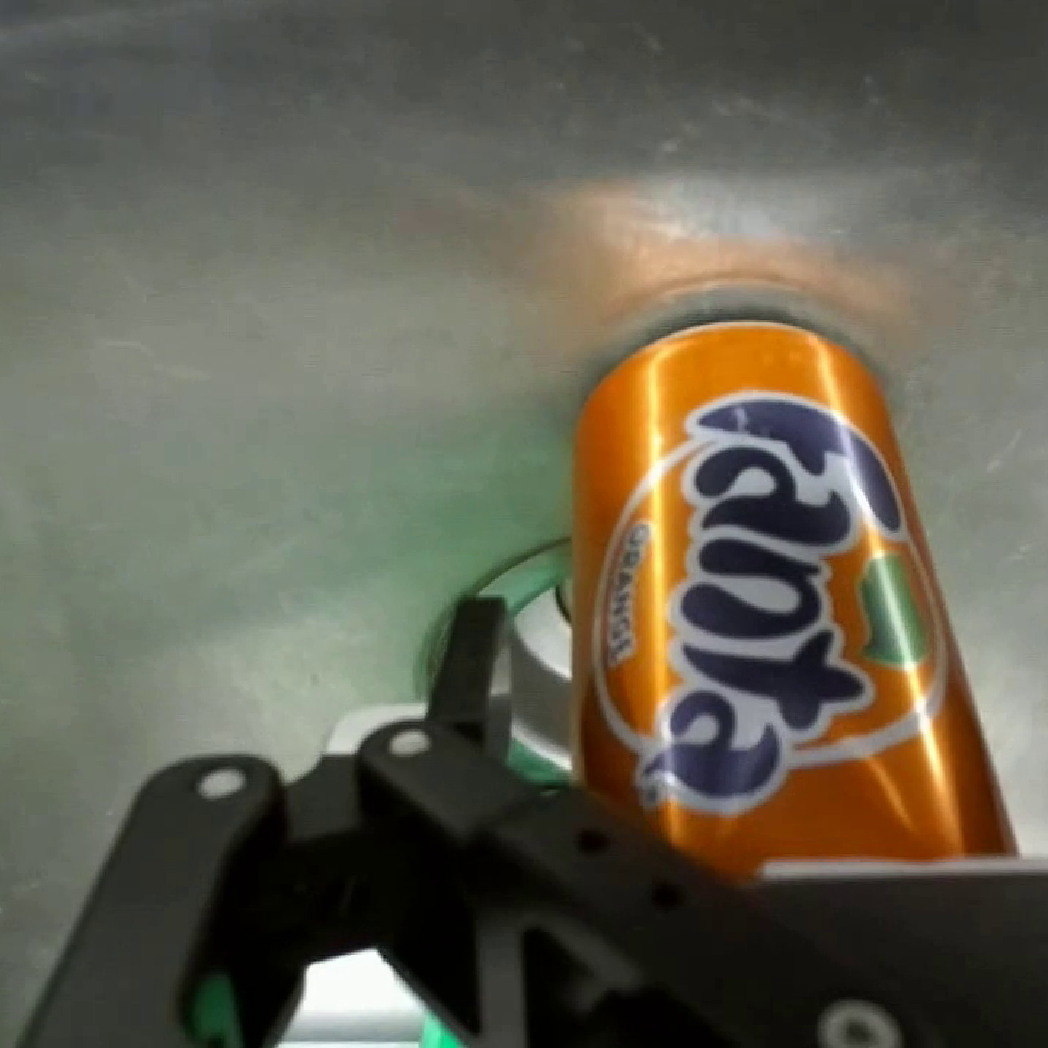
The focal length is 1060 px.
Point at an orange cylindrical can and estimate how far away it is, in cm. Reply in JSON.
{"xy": [780, 732], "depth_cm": 12.9}
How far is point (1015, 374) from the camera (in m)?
0.19
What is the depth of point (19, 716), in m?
0.24
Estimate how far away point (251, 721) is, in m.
0.25
